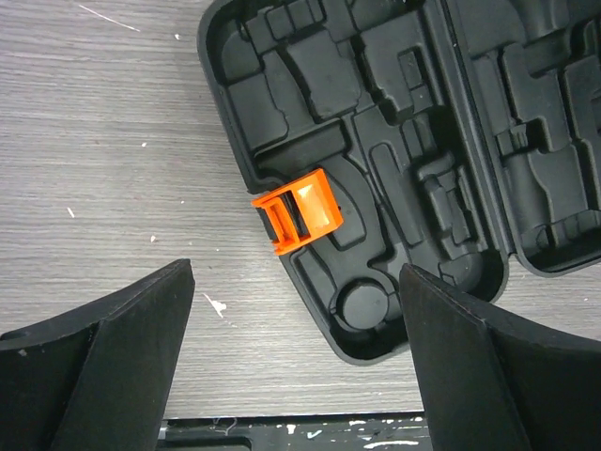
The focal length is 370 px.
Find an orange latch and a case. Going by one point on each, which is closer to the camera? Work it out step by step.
Orange latch: pixel (312, 193), depth: about 21.3 cm
Case: pixel (447, 115), depth: about 24.5 cm
Compare the depths: 21.3 < 24.5
Answer: orange latch
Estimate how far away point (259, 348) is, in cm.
29.1
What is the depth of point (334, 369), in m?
0.30
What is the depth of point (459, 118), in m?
0.24
